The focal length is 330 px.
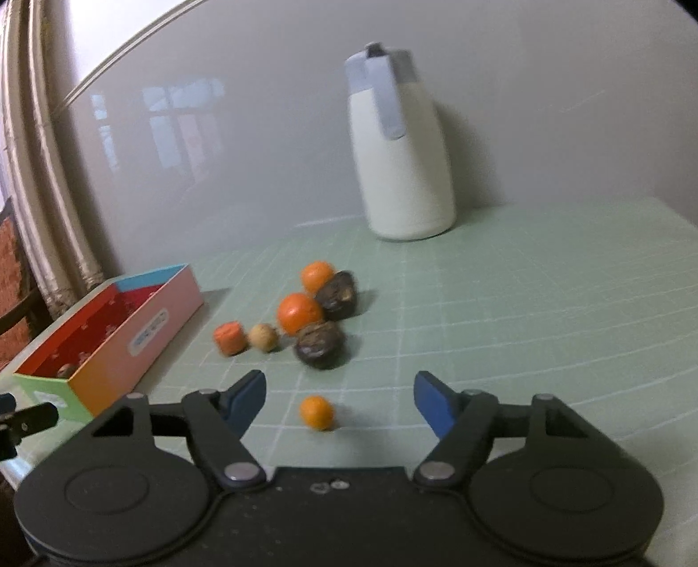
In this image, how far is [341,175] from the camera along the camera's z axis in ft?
1.789

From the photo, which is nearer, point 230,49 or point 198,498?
point 198,498

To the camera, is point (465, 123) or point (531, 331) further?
point (465, 123)

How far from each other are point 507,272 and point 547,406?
0.861 feet

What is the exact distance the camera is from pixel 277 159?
0.554 m

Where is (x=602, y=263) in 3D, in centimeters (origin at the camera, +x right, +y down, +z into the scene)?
(27.4, -2.6, 27.9)

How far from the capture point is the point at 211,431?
68 millimetres

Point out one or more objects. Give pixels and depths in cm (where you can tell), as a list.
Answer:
- box (104,343)
- small orange (316,413): 18.5 cm

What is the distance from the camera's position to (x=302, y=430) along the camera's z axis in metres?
0.194

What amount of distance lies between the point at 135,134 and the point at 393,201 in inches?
23.68

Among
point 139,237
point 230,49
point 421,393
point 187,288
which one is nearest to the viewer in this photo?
point 421,393

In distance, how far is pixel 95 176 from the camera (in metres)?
0.640

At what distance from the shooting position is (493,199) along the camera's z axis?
0.510m

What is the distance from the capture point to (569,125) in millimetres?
417

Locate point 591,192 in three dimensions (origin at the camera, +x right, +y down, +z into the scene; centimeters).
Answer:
(43.1, -16.7, 45.6)

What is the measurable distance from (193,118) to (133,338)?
0.473m

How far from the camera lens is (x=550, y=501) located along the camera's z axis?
0.134 ft

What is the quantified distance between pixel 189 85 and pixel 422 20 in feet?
1.455
